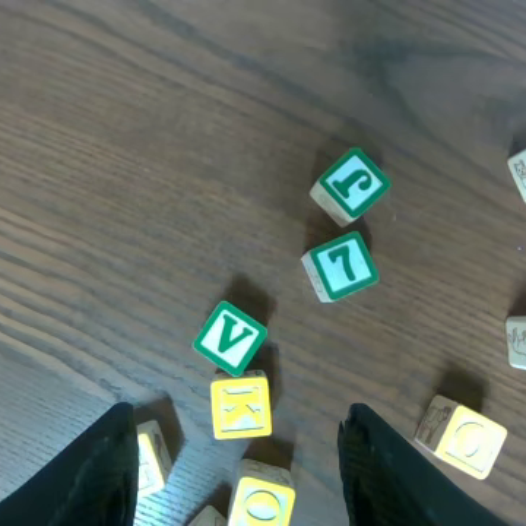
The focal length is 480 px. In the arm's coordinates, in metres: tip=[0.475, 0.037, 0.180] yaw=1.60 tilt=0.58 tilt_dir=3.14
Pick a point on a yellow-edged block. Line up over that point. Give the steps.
Yellow-edged block: pixel (240, 396)
Going straight down, the gripper lands at: (226, 364)
Error right in the image ≈ 0.009 m
Error up in the image ≈ -0.016 m
Image right, in the arm's axes = (cos(yaw), sin(yaw)) = (cos(1.60), sin(1.60)) = (-0.029, 1.000)
Image up, in the arm's axes = (-sin(yaw), cos(yaw)) = (-1.000, -0.029)
Move = error right · image right + error up · image up = 0.009 · (-0.029, 1.000) + (-0.016) · (-1.000, -0.029) = (0.016, 0.009) m
Target = tip + move = (0.475, 0.037) + (0.016, 0.009) = (0.491, 0.046) m
Distance to move = √(0.016² + 0.009²) = 0.018 m
Lined up before the move (within 0.02 m)? 0.018 < 0.02, so yes
